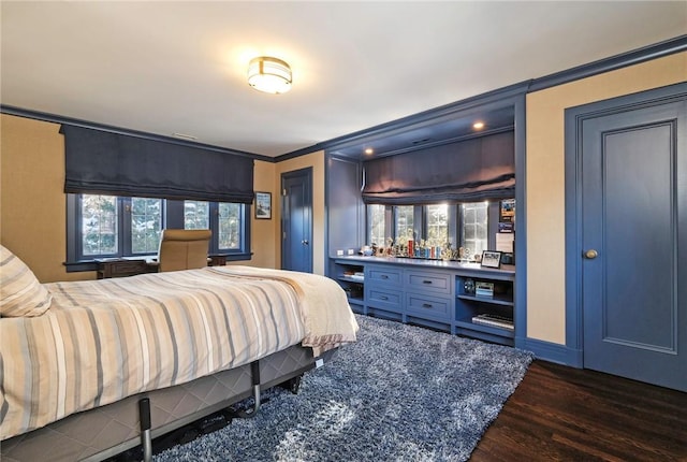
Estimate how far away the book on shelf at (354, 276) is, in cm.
462.1
